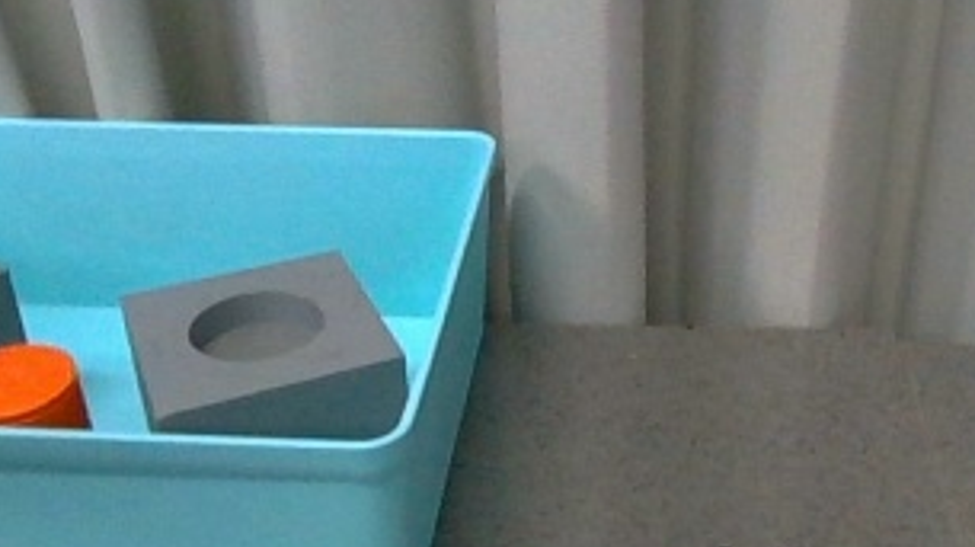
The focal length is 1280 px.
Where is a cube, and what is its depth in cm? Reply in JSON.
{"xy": [273, 347], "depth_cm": 49.4}
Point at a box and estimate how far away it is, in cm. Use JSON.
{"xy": [110, 529], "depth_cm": 41.7}
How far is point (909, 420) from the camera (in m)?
0.578
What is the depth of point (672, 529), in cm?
51.0
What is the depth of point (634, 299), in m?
0.652
